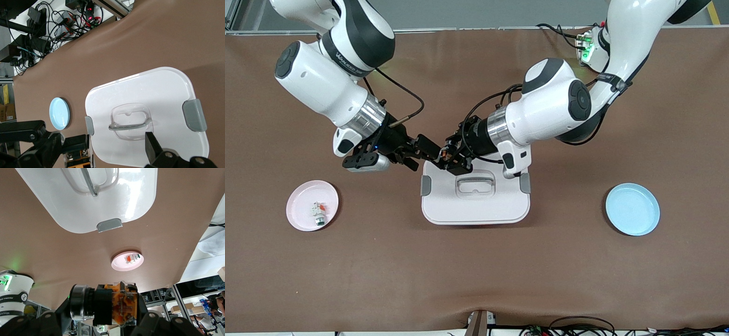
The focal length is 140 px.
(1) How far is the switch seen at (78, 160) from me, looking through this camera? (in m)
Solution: around 0.169 m
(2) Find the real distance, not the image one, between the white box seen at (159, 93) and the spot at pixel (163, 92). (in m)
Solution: around 0.010 m
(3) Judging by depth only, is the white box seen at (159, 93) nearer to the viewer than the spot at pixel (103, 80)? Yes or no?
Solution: yes
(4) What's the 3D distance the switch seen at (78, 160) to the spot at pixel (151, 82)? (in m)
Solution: around 0.236 m
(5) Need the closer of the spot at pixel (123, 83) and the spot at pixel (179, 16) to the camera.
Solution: the spot at pixel (123, 83)
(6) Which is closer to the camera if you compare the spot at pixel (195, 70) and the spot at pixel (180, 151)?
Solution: the spot at pixel (180, 151)
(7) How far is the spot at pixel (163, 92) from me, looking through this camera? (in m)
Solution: around 0.324 m
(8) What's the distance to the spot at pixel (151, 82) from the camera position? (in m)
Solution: around 0.339 m
